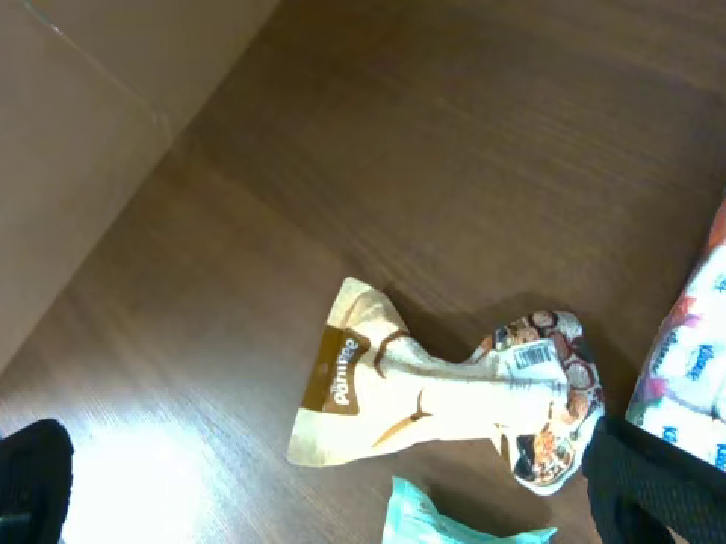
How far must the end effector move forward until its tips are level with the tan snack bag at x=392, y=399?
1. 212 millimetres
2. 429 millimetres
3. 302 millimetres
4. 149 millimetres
1.
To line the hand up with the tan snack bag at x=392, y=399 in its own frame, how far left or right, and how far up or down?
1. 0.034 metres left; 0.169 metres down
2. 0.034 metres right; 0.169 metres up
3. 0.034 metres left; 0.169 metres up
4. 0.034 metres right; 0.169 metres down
4.
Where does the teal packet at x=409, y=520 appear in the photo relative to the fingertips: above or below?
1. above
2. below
2.
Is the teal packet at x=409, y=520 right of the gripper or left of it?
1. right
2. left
1.
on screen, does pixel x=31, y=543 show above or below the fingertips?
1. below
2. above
1.
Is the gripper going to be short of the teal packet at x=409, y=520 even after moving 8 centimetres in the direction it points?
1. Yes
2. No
1.
